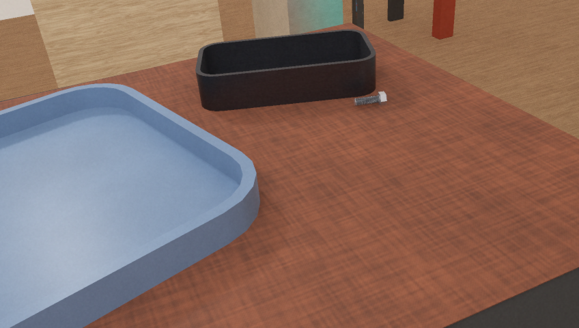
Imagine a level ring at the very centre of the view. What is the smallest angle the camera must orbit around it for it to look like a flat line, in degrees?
32
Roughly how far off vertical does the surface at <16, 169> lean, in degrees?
90
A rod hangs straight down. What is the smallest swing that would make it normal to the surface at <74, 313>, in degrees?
90
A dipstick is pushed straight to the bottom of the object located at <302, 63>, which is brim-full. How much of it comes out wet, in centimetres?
2.6
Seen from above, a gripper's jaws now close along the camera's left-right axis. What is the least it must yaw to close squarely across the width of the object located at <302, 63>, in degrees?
89
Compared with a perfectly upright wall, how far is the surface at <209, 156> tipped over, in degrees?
0
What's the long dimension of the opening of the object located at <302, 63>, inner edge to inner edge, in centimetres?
13.9
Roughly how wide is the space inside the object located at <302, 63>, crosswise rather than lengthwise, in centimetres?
7.2
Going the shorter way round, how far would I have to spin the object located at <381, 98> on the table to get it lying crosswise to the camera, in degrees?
9
